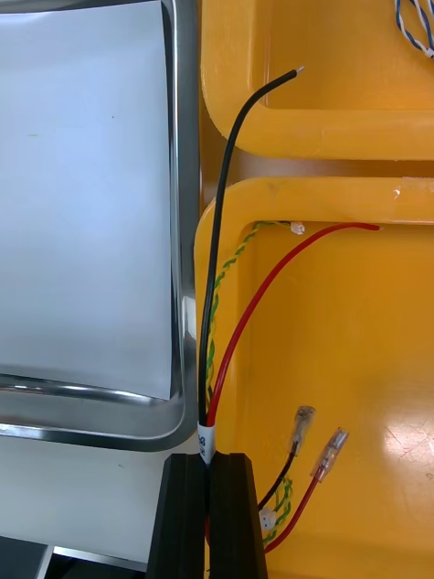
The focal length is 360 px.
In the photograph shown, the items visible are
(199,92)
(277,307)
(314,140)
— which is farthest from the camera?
(277,307)

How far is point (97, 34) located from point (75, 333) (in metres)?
0.17

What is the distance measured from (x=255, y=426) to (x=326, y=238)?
0.415 ft

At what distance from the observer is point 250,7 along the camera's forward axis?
0.358ft

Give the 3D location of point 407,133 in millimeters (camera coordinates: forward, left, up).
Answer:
(115, -61, 50)

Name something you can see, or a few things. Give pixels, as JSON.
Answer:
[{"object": "stiff black cable", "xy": [217, 225]}, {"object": "twisted yellow-and-green strand", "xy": [233, 259]}, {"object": "glossy red cable", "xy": [269, 282]}]

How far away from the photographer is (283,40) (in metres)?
0.17

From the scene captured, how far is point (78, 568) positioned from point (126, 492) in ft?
0.34

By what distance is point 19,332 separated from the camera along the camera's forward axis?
234 mm

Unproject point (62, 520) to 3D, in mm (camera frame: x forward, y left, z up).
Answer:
(288, 126, -189)

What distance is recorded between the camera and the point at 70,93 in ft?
0.60

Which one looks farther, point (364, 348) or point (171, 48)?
point (364, 348)

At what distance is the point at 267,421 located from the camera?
22.9cm

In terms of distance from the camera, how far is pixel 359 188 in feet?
0.40

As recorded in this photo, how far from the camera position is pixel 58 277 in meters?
0.22

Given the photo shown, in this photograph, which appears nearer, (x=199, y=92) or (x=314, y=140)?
(x=314, y=140)

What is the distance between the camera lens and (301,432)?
0.749ft

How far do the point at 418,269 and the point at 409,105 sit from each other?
0.261 feet
